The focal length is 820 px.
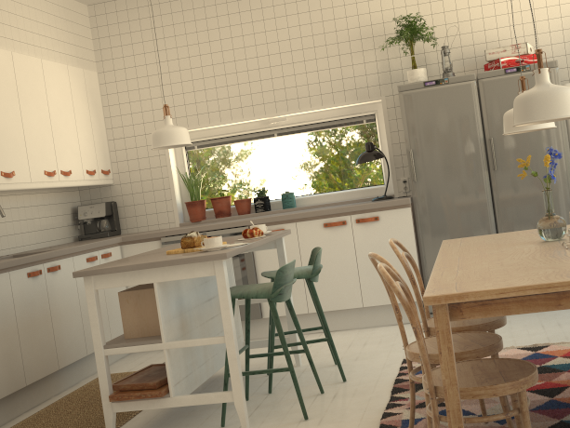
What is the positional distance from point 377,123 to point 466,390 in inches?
171

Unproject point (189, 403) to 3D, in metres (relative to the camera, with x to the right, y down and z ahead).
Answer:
(-0.47, 0.92, 4.03)

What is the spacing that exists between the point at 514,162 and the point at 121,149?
10.8 feet

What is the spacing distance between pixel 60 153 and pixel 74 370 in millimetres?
1648

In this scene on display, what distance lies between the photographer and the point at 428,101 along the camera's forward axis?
5.98m

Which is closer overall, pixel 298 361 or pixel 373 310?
pixel 298 361

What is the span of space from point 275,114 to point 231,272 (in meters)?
1.94

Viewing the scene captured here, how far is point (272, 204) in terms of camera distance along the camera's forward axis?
22.8 ft

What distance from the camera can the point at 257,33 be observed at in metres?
6.76

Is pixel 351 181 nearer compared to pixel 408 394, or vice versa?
pixel 408 394

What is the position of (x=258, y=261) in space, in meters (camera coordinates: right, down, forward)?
(-0.20, 0.36, 6.29)

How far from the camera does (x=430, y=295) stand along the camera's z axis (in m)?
2.38

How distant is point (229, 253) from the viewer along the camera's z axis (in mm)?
3942

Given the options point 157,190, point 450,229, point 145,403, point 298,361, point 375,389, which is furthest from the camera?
point 157,190

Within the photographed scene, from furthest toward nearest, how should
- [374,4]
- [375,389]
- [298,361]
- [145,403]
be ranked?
[374,4] > [298,361] > [375,389] > [145,403]

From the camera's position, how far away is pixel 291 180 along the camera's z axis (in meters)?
6.95

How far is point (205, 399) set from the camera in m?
4.02

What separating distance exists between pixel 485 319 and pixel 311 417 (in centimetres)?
100

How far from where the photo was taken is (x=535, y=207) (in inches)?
230

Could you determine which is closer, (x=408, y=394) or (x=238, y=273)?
(x=408, y=394)

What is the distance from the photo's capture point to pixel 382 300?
6.10 m

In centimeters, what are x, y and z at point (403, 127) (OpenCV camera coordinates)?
(87, -64, 604)

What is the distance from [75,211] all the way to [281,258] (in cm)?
259
